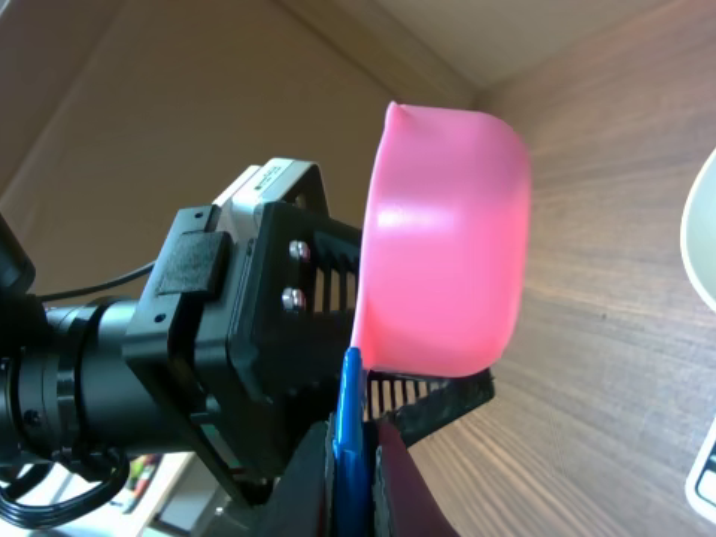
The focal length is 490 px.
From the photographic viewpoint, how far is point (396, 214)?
10.8 centimetres

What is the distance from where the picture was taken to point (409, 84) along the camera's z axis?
906 mm

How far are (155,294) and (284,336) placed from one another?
4.0cm

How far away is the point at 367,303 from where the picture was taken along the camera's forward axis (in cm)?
11.2

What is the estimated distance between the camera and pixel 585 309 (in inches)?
15.73

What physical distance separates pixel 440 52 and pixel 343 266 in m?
0.857

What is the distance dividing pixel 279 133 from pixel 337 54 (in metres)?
0.181

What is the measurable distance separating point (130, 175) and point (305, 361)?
30.86 inches

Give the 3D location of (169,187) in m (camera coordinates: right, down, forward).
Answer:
(-0.321, -0.138, 0.818)

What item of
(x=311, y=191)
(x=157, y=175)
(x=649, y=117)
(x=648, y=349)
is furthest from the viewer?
(x=157, y=175)

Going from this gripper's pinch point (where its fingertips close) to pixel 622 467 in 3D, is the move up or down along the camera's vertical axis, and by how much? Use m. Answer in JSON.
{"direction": "down", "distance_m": 0.089}

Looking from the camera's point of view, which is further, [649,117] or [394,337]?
[649,117]

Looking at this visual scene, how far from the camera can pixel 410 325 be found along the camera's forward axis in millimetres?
112

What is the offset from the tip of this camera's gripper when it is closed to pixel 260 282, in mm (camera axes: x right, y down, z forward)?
(-26, -31, 41)

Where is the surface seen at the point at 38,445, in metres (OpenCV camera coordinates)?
(-0.107, 0.059, 0.159)

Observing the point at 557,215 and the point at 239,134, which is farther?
the point at 239,134

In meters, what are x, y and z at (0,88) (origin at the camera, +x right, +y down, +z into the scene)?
(-0.563, -0.283, 0.748)

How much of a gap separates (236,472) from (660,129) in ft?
1.533

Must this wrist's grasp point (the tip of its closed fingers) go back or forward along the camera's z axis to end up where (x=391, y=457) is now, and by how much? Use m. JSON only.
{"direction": "back", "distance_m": 0.019}

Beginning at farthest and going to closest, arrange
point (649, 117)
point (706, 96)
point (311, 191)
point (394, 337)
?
point (649, 117) > point (706, 96) > point (311, 191) > point (394, 337)

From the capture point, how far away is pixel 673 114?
17.20 inches

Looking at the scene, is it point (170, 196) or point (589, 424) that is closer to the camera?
point (589, 424)

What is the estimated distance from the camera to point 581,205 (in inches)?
18.92

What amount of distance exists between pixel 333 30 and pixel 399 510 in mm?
930

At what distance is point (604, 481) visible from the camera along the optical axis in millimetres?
305

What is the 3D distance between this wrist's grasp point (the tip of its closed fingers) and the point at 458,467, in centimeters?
36.7

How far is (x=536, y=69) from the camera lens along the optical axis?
0.764m
